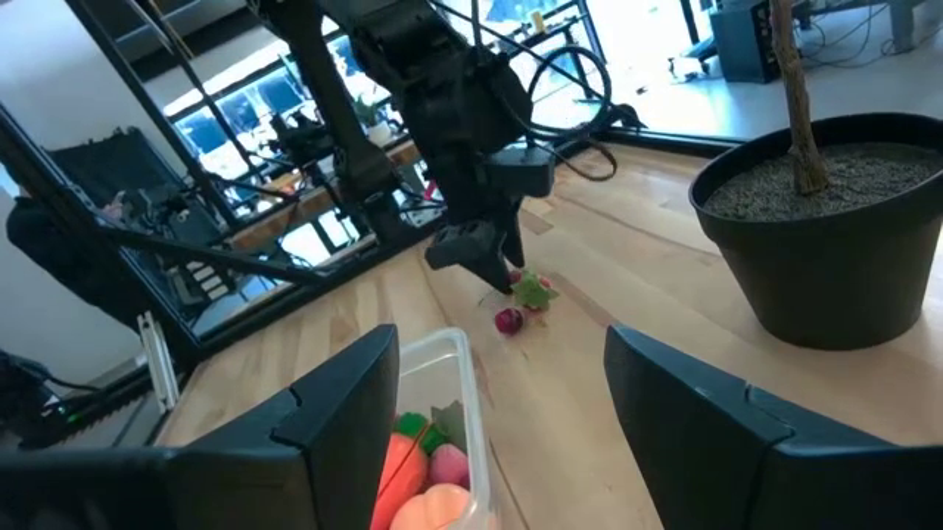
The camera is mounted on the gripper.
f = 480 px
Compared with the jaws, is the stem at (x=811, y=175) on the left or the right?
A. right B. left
A. right

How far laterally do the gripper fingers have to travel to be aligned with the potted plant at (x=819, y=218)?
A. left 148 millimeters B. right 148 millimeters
B. right 148 millimeters

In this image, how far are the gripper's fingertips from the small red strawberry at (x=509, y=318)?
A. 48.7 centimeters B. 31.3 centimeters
B. 31.3 centimeters

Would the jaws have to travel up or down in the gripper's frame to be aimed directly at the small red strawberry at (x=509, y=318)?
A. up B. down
B. down

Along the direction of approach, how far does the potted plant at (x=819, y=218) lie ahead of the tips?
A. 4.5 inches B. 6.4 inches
A. 4.5 inches

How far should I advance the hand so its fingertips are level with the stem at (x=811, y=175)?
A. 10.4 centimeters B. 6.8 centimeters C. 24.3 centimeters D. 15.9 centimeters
D. 15.9 centimeters

